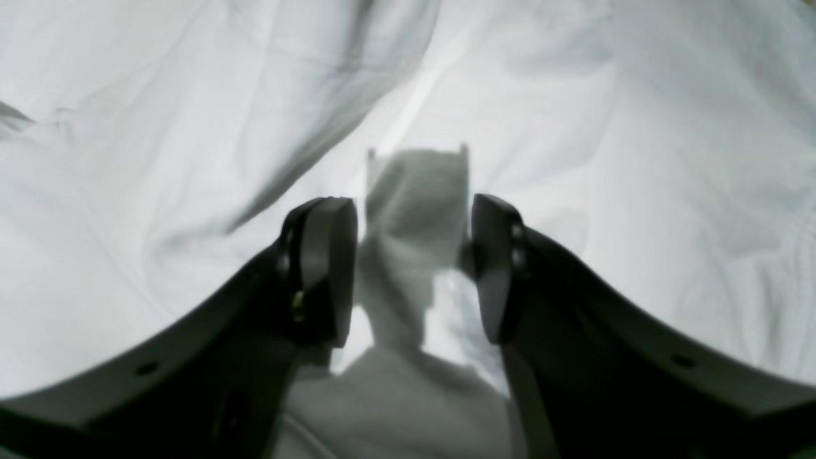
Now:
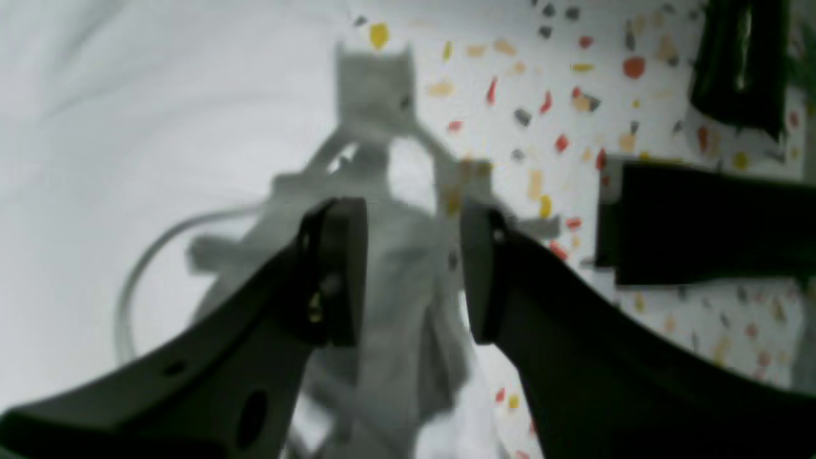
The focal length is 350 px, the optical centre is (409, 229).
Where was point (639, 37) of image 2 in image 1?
out of view
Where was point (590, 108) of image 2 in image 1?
out of view
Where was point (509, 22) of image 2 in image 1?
out of view
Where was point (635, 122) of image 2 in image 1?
out of view
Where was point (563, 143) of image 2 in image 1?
out of view
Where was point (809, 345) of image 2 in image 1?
out of view
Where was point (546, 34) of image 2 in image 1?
out of view
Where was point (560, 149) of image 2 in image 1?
out of view
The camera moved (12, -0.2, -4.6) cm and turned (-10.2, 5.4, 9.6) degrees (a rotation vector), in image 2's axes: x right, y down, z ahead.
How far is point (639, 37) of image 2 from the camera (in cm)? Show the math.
In image 1: out of view, so can't triangulate
Estimated depth ~ 19.7 cm
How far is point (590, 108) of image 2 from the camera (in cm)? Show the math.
In image 1: out of view, so can't triangulate
Estimated depth ~ 19.3 cm
